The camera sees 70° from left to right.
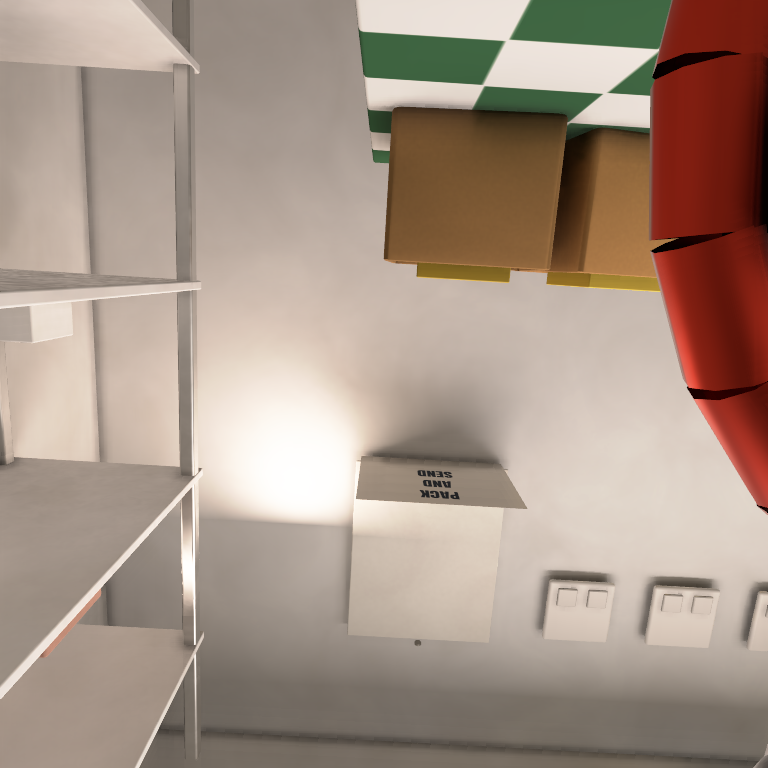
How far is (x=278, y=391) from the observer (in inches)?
67.37

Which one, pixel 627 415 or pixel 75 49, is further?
pixel 627 415

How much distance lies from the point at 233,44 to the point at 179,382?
98.3cm

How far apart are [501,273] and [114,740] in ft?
3.80

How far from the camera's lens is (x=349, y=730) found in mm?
1964

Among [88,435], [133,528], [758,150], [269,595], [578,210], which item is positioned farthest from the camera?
[269,595]

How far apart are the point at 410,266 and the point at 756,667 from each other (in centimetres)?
184.2

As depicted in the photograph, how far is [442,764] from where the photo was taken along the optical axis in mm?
1893

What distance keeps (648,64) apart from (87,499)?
1.18 metres

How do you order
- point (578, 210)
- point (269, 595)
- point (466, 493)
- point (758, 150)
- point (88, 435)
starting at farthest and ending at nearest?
point (269, 595)
point (88, 435)
point (466, 493)
point (578, 210)
point (758, 150)

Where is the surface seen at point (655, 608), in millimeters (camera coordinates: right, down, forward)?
(904, 748, 1811)

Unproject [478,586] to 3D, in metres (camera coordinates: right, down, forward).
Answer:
(0.311, 0.667, 1.792)

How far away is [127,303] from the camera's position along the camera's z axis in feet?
5.44

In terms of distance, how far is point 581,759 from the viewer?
6.387 ft

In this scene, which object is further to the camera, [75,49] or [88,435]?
[88,435]

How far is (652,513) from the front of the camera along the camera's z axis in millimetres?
1790

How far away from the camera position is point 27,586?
32.20 inches

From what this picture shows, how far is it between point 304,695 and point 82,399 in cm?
126.8

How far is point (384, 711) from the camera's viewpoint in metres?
1.95

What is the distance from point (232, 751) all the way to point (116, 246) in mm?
1733

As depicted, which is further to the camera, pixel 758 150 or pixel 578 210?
pixel 578 210

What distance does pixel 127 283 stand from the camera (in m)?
0.91

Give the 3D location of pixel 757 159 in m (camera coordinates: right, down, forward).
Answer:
(0.071, -0.042, 0.103)
